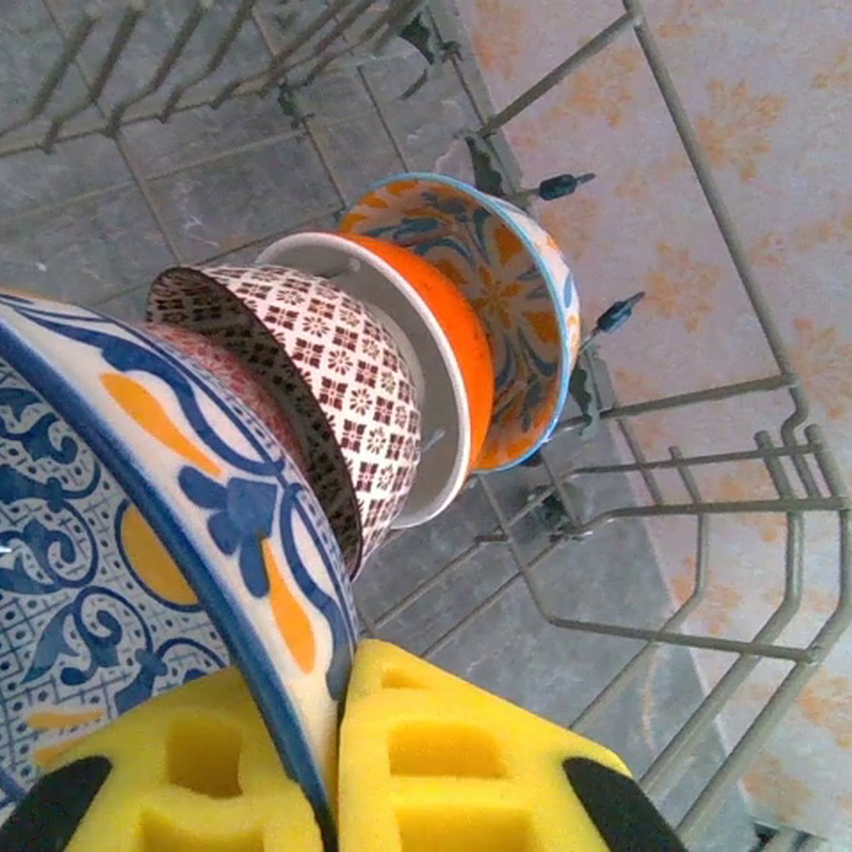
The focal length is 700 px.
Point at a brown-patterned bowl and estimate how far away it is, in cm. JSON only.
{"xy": [315, 345], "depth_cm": 19.0}
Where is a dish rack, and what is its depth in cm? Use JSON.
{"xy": [180, 84], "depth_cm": 32.9}
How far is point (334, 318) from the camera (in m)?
0.201
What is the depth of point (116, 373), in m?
0.071
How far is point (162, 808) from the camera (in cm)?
5.8
